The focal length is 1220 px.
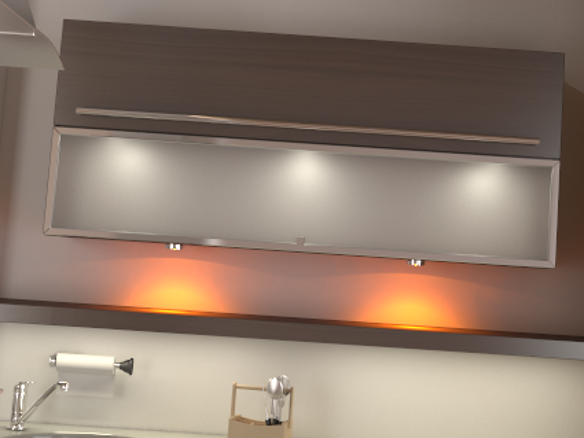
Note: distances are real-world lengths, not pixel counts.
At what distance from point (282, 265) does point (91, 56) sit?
835 mm

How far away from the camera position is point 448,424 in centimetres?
362

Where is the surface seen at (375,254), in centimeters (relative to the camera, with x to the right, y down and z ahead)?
(23, 10, 332)

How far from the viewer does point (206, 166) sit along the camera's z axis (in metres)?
3.35

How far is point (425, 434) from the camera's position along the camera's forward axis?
3.62 m

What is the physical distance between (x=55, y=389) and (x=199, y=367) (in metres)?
0.45

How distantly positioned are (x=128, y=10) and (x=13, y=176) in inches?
23.8

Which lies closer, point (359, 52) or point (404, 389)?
point (359, 52)

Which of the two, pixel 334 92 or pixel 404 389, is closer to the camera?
pixel 334 92

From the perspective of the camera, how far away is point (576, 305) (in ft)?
11.9

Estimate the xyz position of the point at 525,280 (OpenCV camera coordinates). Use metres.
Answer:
(0.69, 0.18, 3.62)

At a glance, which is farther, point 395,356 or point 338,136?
point 395,356

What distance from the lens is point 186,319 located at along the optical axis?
3346 millimetres

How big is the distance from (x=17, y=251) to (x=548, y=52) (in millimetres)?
1657

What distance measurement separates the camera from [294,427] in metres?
3.63

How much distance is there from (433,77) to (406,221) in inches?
16.0

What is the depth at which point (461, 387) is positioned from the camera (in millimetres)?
3619

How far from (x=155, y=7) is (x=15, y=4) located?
163cm

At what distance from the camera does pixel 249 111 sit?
3346 mm

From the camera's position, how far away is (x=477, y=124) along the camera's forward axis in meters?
3.33

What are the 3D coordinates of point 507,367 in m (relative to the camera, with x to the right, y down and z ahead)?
(0.64, 0.44, 3.62)
